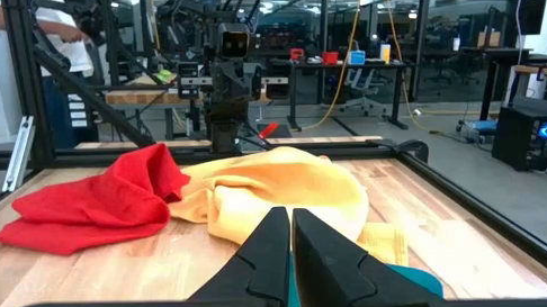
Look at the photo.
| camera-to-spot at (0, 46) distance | 3.31 metres |
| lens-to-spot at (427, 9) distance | 4.43 metres |
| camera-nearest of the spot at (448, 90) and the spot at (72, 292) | the spot at (72, 292) |
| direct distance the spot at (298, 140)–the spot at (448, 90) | 4.60 metres |
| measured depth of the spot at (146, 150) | 0.54 metres |
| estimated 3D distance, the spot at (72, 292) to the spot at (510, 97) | 4.16 metres |
